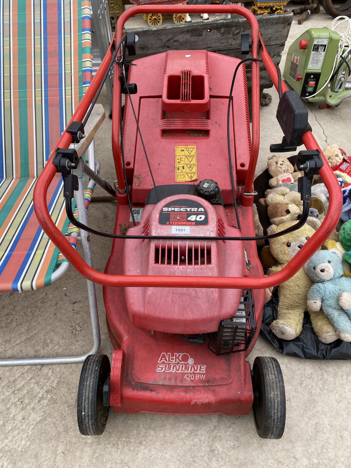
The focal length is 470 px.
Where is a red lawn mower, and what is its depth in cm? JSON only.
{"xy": [185, 231], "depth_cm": 109.7}
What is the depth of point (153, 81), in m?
1.55
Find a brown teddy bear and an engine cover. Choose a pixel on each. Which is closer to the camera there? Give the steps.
Brown teddy bear: at (295, 287), depth ≈ 142.8 cm
Engine cover: at (183, 264), depth ≈ 107.9 cm
Comparison: 107.9 < 142.8
Answer: engine cover
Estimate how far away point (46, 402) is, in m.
1.32
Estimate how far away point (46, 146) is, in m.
1.55
